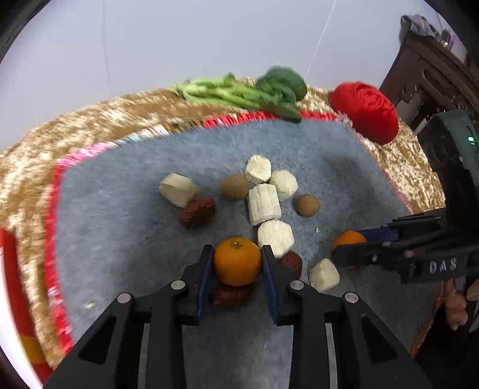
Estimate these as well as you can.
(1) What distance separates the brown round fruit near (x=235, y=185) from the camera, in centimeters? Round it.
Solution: 14
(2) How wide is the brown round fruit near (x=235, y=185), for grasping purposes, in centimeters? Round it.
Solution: 2
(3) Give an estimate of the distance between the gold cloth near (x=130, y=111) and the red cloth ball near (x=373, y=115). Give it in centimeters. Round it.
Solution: 40
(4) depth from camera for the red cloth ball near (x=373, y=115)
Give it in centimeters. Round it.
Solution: 25
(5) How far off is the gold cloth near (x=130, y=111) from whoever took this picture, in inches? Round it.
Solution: 7
